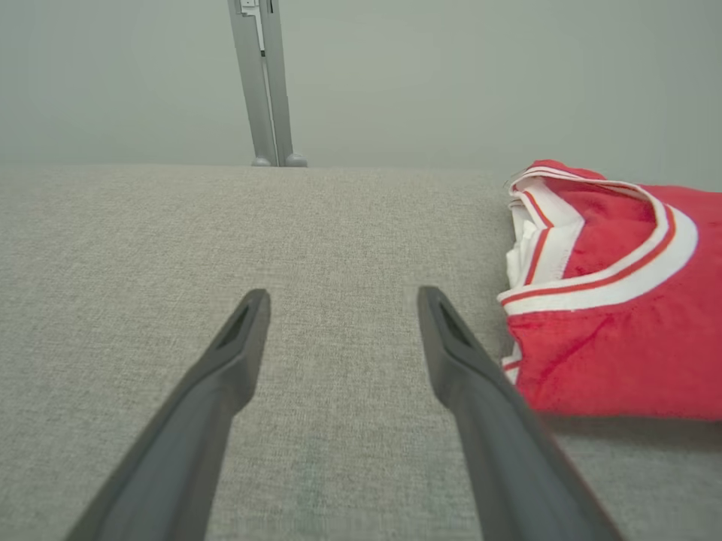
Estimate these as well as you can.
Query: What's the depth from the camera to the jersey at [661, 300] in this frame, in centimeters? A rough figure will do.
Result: 16 cm.
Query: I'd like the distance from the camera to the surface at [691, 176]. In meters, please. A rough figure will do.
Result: 0.69 m.
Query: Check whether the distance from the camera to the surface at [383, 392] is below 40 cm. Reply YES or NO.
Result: YES.
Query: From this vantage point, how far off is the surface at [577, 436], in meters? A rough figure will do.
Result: 0.17 m.
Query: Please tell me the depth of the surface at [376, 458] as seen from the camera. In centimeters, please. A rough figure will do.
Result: 15 cm.
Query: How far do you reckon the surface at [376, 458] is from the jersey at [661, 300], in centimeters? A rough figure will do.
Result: 13 cm.
